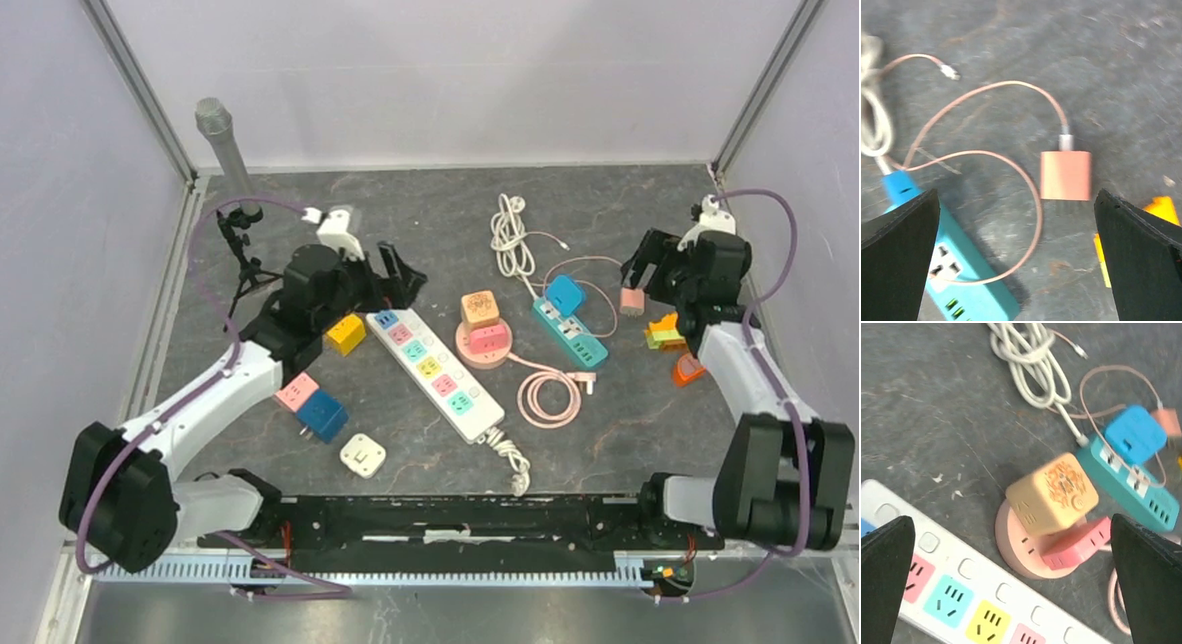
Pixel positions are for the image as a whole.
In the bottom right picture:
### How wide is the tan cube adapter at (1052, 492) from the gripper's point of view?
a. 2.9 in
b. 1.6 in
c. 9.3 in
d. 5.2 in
a.

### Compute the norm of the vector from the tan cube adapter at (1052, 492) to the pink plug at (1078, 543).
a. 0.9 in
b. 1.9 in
b.

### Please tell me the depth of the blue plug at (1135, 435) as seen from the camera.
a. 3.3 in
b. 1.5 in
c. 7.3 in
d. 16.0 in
d.

